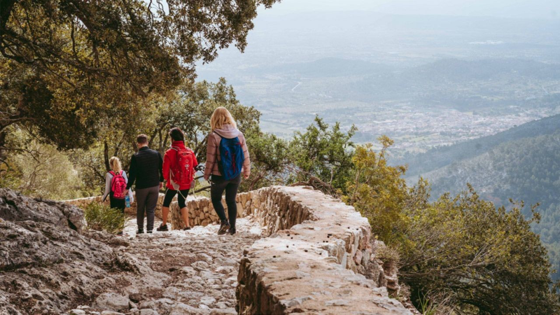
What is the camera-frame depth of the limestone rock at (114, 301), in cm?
494.1
